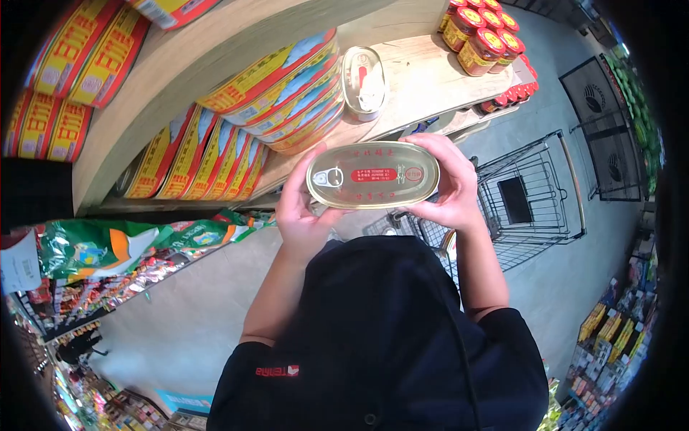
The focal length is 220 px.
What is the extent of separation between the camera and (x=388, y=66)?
351mm

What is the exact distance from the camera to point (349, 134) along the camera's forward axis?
35.2cm

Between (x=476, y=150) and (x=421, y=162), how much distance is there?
4.996 feet

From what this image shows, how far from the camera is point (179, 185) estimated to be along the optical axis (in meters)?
0.19

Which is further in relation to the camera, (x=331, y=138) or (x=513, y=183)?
(x=513, y=183)

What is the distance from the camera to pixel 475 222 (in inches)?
9.93

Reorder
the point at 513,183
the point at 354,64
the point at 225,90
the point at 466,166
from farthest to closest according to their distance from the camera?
the point at 513,183
the point at 354,64
the point at 466,166
the point at 225,90

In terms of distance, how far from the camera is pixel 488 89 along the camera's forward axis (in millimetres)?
336

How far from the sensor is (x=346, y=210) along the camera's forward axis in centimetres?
25.6

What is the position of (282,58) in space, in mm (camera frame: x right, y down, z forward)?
(-41, -123, 130)

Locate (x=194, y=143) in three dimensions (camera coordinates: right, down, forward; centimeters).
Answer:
(-14.7, -8.0, 18.5)

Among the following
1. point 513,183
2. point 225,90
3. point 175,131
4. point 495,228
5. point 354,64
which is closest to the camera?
point 225,90

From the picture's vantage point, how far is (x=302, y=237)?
0.27 m

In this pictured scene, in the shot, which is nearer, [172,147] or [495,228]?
[172,147]

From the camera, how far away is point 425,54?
342 mm

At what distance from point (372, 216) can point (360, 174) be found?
1231mm

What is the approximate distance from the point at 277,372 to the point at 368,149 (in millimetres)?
272

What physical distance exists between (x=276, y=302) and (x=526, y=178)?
103.1 centimetres

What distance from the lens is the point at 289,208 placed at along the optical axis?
0.808ft

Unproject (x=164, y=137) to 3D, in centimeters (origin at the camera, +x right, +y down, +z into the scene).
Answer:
(-15.3, -7.5, 14.3)

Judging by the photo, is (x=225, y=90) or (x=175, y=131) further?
(x=175, y=131)

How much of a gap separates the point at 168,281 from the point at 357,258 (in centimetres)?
208.0

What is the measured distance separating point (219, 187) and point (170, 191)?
8.6 centimetres
